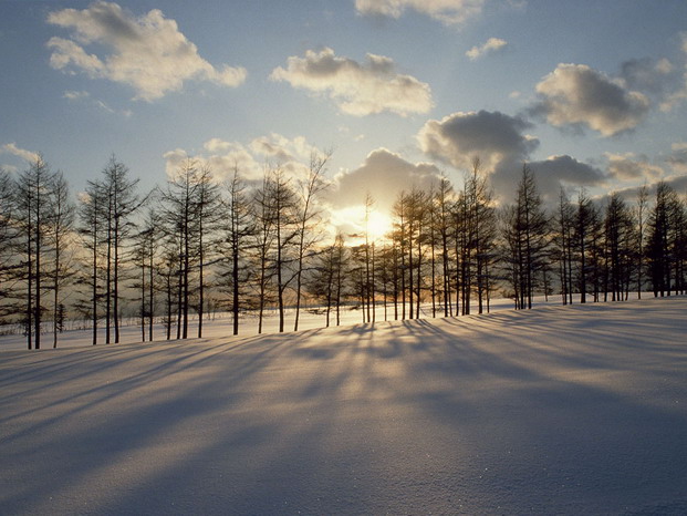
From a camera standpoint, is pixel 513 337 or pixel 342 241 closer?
pixel 513 337

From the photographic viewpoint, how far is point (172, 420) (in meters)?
4.35

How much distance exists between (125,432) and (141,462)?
3.63 feet

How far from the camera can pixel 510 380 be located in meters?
5.29

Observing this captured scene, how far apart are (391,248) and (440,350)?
2188 cm

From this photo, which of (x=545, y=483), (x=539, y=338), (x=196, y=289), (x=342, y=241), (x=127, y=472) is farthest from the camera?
(x=342, y=241)

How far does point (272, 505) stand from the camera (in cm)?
238

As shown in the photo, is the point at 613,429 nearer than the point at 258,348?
Yes

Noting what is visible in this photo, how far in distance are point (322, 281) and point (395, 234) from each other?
8389 millimetres

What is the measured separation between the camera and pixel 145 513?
2376mm

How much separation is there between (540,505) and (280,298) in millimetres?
18204

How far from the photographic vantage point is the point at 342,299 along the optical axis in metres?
34.3

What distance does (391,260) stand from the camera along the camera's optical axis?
100 feet

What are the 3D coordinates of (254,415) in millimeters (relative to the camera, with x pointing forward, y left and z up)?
(4321, 1185, -2117)

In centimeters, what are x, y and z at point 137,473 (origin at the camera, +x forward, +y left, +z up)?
(296, 189, -198)

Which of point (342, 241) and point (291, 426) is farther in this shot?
point (342, 241)

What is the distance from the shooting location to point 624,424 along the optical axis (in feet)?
10.8

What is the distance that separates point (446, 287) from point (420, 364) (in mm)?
22373

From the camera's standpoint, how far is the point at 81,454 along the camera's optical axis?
3.47 m

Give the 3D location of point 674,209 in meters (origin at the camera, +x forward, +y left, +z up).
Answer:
(34.71, -35.57, 5.15)

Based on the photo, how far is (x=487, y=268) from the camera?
29986mm

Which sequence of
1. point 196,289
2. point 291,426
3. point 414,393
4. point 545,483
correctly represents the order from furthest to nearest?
1. point 196,289
2. point 414,393
3. point 291,426
4. point 545,483

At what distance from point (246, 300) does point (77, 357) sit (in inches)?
460
